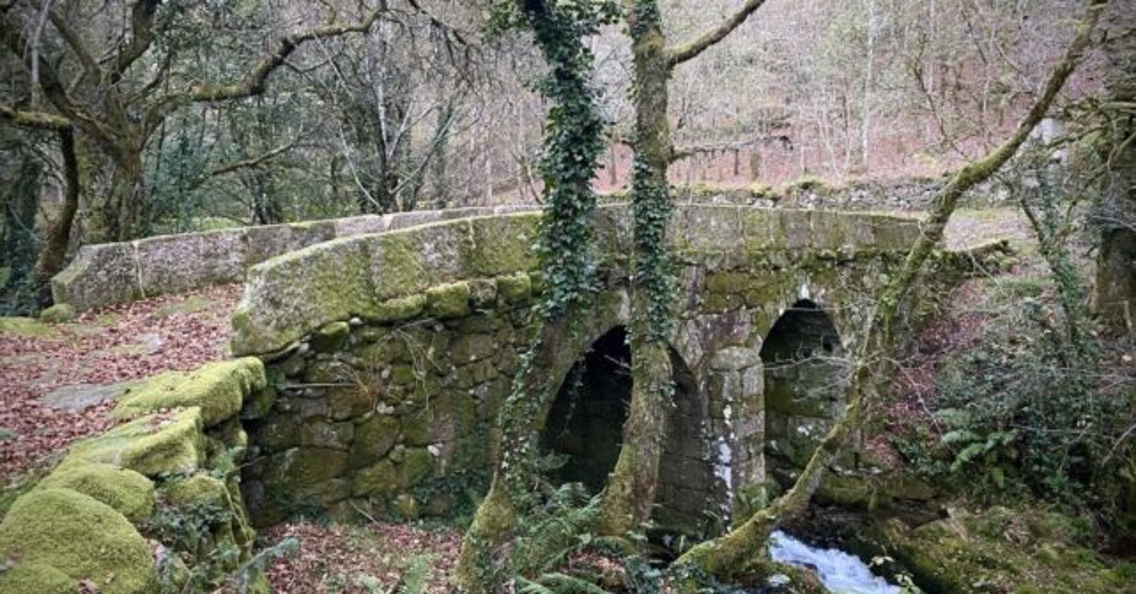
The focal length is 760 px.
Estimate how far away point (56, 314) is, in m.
6.195
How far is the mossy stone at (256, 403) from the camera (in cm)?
437.5
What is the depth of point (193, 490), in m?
3.038
